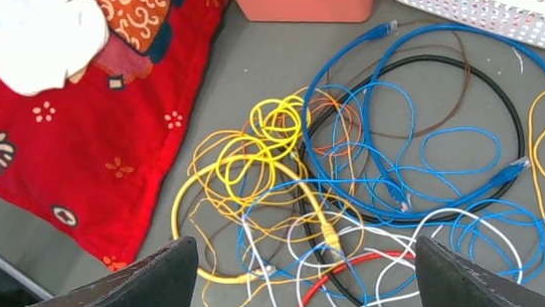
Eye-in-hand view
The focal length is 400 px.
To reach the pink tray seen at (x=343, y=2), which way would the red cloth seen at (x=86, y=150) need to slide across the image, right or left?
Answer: Right
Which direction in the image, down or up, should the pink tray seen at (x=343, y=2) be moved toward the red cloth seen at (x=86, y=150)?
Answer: Down
